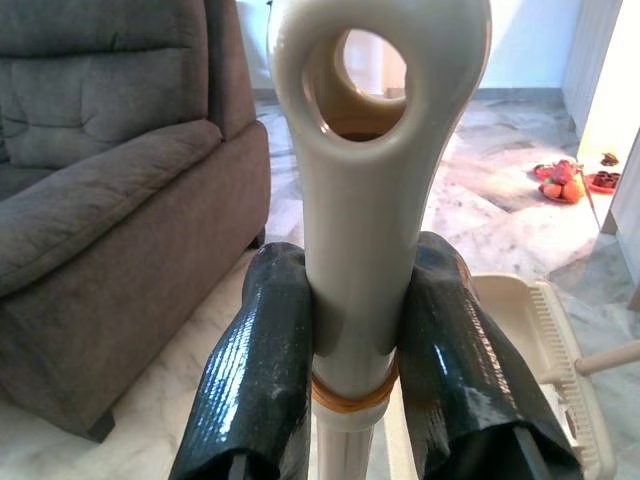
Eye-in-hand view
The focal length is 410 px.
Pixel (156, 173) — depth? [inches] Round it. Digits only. 35
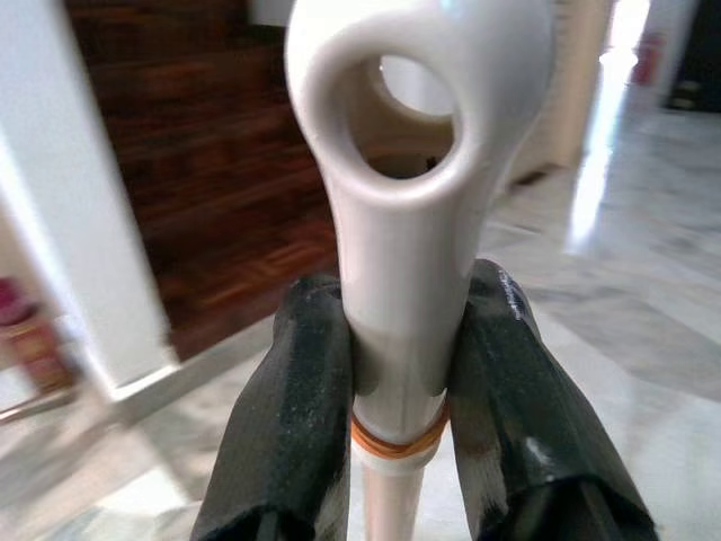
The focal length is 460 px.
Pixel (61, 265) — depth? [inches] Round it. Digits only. 33
